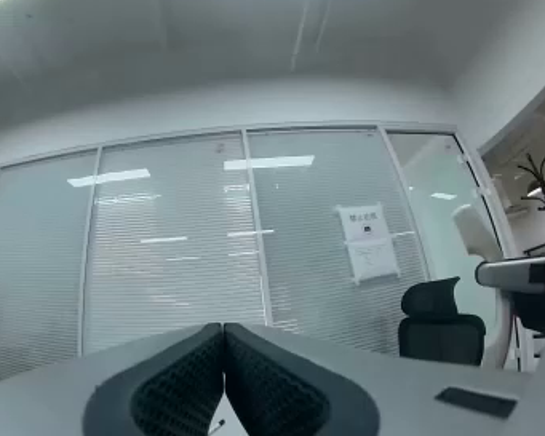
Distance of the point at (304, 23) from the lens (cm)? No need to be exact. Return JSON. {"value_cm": 159}
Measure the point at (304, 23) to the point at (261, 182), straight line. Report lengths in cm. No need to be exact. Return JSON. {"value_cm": 136}
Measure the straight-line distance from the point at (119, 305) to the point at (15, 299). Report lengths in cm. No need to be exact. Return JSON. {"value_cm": 80}
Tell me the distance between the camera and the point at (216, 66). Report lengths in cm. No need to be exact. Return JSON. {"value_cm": 177}
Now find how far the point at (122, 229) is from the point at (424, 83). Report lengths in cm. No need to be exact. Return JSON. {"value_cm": 291}
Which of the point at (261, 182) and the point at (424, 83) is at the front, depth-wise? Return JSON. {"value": "point at (261, 182)"}
